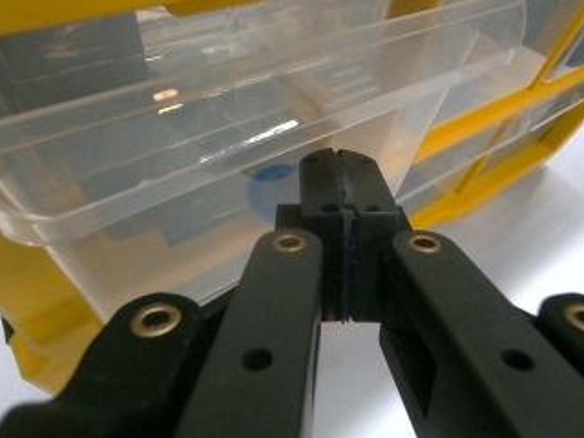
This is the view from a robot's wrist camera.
Is the spot at pixel (166, 347) at less than 0.1 meters from the camera?
(A) No (B) Yes
(B) Yes

Give me the range from the camera to the spot at pixel (502, 181).
(A) 0.314 meters (B) 0.493 meters
(A) 0.314 meters

Range to the spot at pixel (75, 347)?
(A) 0.120 meters (B) 0.056 meters
(A) 0.120 meters

Depth to the spot at pixel (519, 41), please.
(A) 0.095 meters (B) 0.169 meters (C) 0.539 meters (D) 0.302 meters
(B) 0.169 meters

For this photo, is the spot at pixel (409, 312) or the spot at pixel (344, 358) closer to the camera?
(A) the spot at pixel (409, 312) (B) the spot at pixel (344, 358)
(A) the spot at pixel (409, 312)

Find the distance between the spot at pixel (568, 130) and the camera.
(A) 0.202 meters (B) 0.325 meters
(B) 0.325 meters

How far is the spot at pixel (502, 181) to the spot at pixel (166, 347)?
(A) 0.189 meters (B) 0.322 meters
(B) 0.322 meters

The spot at pixel (519, 41) to the spot at pixel (75, 347), how far?
(A) 0.121 meters (B) 0.207 meters
(B) 0.207 meters

